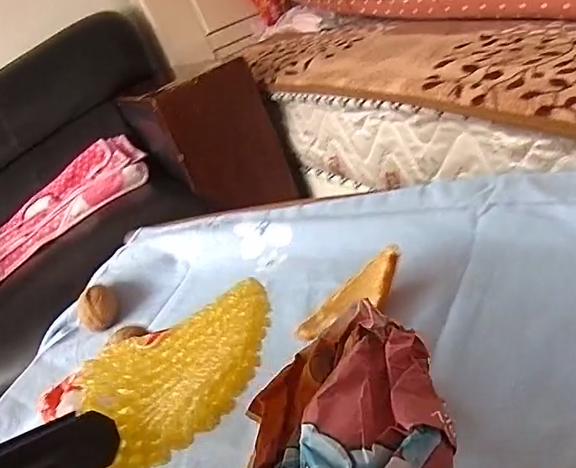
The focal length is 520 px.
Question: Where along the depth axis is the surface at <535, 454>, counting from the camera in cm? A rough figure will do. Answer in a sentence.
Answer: The distance between the lens and the surface at <535, 454> is 16cm.

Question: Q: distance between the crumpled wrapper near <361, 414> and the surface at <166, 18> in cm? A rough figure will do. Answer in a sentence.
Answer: In the real scene, the crumpled wrapper near <361, 414> and the surface at <166, 18> are separated by 143cm, point to point.

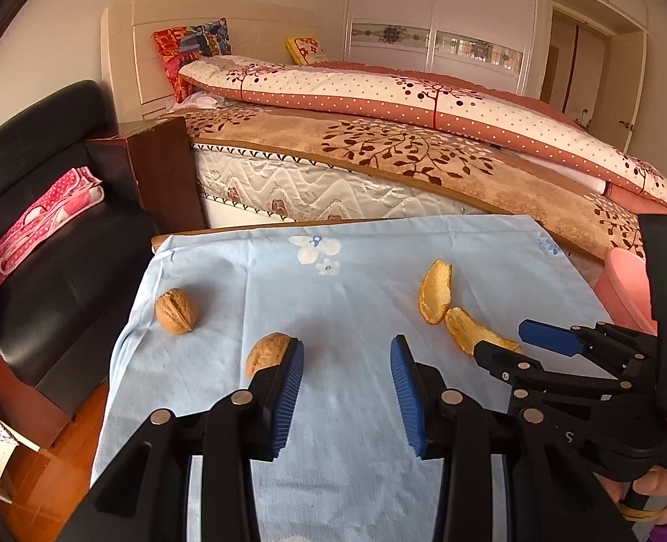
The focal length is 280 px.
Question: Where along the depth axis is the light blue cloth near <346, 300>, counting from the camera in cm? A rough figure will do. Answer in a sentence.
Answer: The distance between the lens and the light blue cloth near <346, 300> is 23cm.

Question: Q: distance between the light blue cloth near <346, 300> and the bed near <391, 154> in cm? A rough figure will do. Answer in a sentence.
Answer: In the real scene, the light blue cloth near <346, 300> and the bed near <391, 154> are separated by 37cm, point to point.

